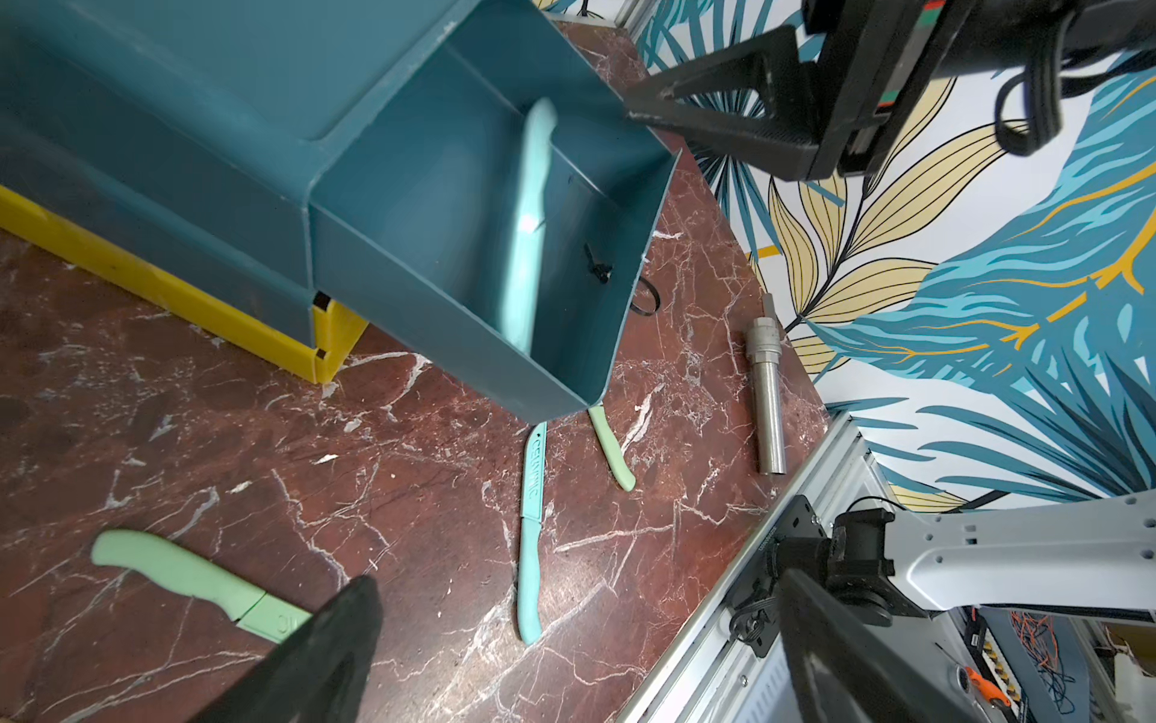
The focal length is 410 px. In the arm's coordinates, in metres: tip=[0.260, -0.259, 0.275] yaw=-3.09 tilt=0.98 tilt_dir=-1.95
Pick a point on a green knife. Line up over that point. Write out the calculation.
Green knife: pixel (146, 553)
Spot straight below the gripper: (392, 555)
Error right in the image ≈ -0.133 m
Error up in the image ≈ 0.005 m
Image right, in the arm's axes = (cos(yaw), sin(yaw)) = (cos(-3.09), sin(-3.09)) = (-0.999, -0.052)
Image up, in the arm's axes = (-sin(yaw), cos(yaw)) = (0.052, -0.999)
Move = error right × image right + error up × image up = -0.133 × (-0.999, -0.052) + 0.005 × (0.052, -0.999) = (0.133, 0.002) m
Goal = tip + move = (0.260, -0.259) + (0.133, 0.002) = (0.393, -0.257) m
Length of the move = √(0.133² + 0.002²) = 0.133 m
Lined up before the move (within 0.02 m)? 0.133 ≥ 0.02, so no
